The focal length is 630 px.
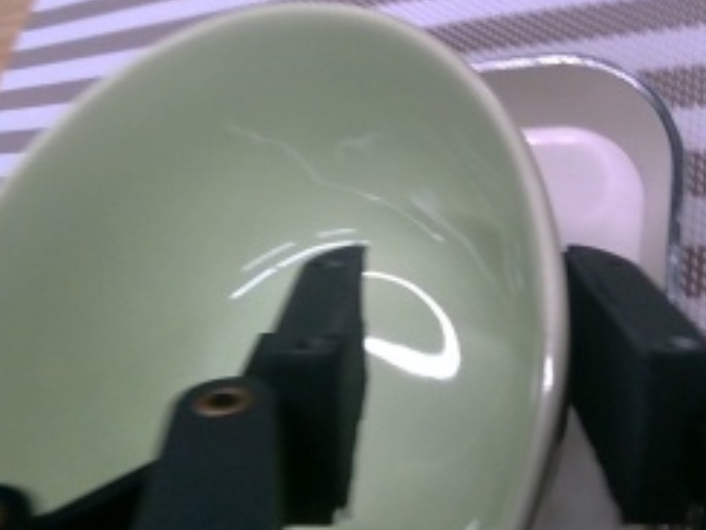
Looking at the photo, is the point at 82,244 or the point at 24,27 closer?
the point at 82,244

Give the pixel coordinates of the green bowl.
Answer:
(235,273)

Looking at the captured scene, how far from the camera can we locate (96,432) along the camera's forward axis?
5.35 inches

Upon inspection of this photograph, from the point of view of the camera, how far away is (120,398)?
145mm

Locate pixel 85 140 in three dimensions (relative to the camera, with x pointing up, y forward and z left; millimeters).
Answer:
(23, 118, 48)

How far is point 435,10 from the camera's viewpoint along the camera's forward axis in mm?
187

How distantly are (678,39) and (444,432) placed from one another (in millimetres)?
108

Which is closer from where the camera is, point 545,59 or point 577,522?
point 577,522

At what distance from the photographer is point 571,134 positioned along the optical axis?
144 millimetres

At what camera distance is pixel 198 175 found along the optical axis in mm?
131

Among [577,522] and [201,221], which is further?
[201,221]

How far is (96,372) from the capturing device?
0.458 feet

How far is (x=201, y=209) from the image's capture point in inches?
5.46

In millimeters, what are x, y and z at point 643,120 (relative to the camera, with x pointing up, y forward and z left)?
(30, 125, -60)

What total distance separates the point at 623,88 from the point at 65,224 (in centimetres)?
11.6

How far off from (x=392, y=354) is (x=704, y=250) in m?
0.07

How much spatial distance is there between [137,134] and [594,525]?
4.42 inches

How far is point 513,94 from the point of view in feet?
0.48
